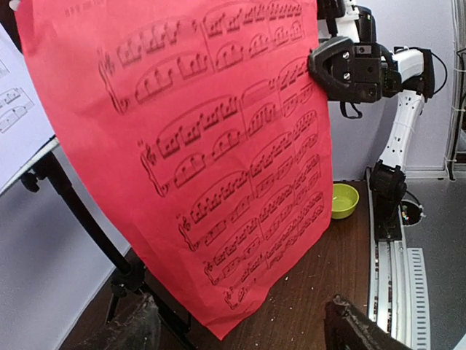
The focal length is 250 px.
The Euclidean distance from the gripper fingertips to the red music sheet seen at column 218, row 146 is 0.084 m.
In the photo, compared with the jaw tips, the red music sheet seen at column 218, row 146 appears higher.
